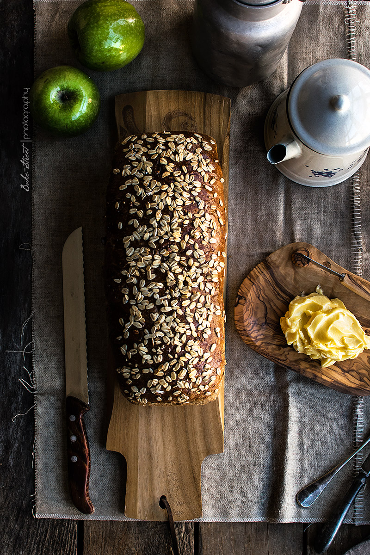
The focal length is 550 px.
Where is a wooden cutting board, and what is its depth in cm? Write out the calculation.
Location: (169, 427)
Edges: (163, 520), (176, 90)
Size in the image = √((176 − 163)² + (520 − 90)²) = 430 px
Real size ≈ 48.1 cm
Depth = focal length × real size / size in the image = 550 × 48.1 / 430 = 61.5 cm
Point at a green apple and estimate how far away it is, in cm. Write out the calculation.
Location: (64, 101)
Edges: (36, 78), (92, 123)
Size in the image = √((92 − 36)² + (123 − 78)²) = 72 px
Real size ≈ 7.6 cm
Depth = focal length × real size / size in the image = 550 × 7.6 / 72 = 58.1 cm
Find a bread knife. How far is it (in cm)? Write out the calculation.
Location: (77, 372)
Edges: (72, 232), (81, 511)
Size in the image = √((81 − 72)² + (511 − 232)²) = 279 px
Real size ≈ 31.4 cm
Depth = focal length × real size / size in the image = 550 × 31.4 / 279 = 61.9 cm
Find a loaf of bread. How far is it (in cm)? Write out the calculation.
Location: (166, 268)
Edges: (164, 132), (169, 403)
Size in the image = √((169 − 164)² + (403 − 132)²) = 271 px
Real size ≈ 27.7 cm
Depth = focal length × real size / size in the image = 550 × 27.7 / 271 = 56.2 cm
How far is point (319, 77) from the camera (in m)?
0.538
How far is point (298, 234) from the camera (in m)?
0.633
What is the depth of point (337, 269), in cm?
61.4
